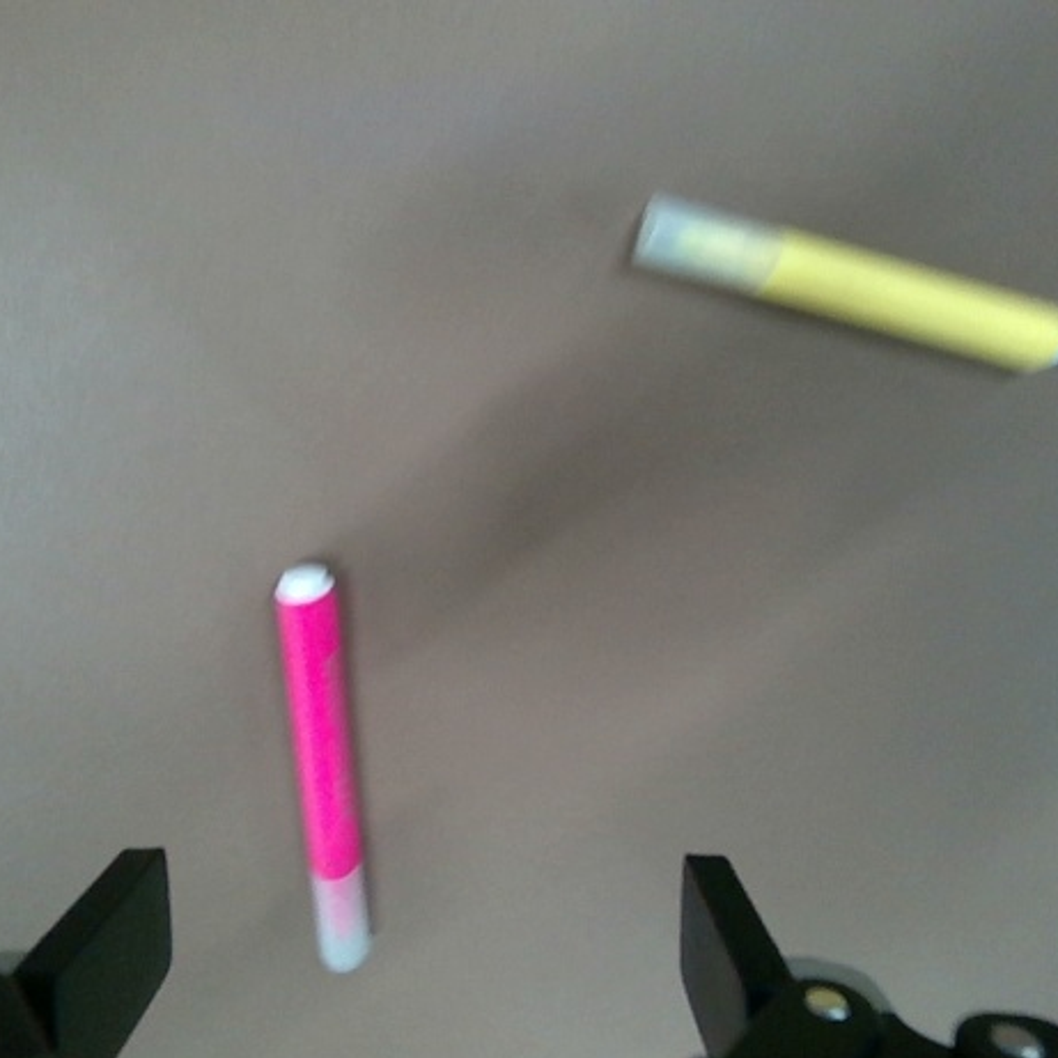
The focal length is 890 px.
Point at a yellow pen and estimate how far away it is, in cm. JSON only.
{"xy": [786, 265], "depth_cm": 23.6}
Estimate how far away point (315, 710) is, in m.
0.257
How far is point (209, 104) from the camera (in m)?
0.212
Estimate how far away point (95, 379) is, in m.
0.227
